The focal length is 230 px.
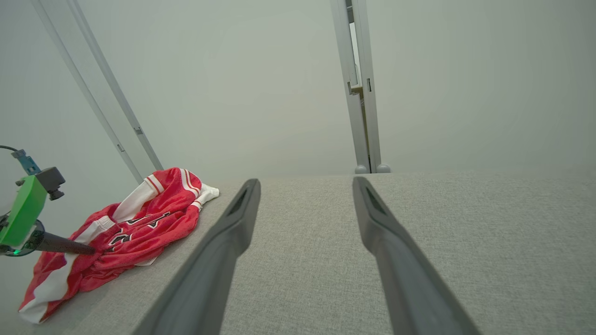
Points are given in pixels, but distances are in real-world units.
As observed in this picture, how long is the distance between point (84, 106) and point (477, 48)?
1346 mm

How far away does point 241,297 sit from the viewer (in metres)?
0.256

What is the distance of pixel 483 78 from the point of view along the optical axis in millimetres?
529

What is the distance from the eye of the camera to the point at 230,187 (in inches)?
21.55

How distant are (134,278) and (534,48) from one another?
2.853ft

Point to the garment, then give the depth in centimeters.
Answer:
(135, 224), 38.8 centimeters

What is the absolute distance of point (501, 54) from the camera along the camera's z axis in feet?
1.626

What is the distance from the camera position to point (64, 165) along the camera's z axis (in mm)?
844

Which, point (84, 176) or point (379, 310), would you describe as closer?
point (379, 310)

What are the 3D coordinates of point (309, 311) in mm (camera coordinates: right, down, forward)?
(11, 142, 223)

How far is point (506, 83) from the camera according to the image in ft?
1.690

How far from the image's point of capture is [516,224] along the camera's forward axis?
0.253 meters

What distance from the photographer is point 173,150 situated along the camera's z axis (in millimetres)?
1071

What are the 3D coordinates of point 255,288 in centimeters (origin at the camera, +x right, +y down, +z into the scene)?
(-4.9, 14.0, 26.2)

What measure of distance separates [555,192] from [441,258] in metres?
0.199

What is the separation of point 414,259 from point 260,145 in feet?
2.698

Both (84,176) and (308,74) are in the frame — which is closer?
(308,74)

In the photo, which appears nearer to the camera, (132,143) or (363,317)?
(363,317)
